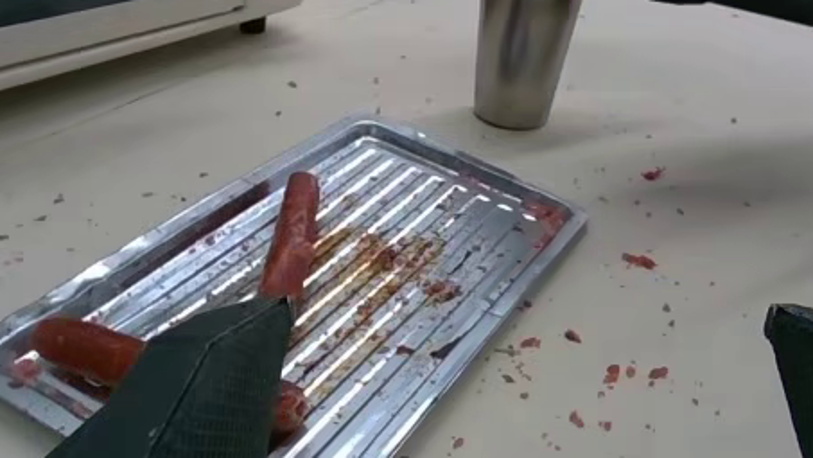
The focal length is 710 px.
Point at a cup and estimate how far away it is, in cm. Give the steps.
Position in the image: (528, 17)
Endpoints: (479, 42), (568, 47)
Size in pixels = √((568 - 479)² + (47 - 42)²) = 89 px
Physical size ≈ 5.2 cm
Depth = focal length · physical size / size in pixels = 710 · 5.2 / 89 = 41.5 cm
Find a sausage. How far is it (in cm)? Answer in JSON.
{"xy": [293, 241], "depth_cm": 28.4}
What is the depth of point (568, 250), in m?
0.325
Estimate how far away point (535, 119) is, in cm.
42.6
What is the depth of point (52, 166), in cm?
33.8
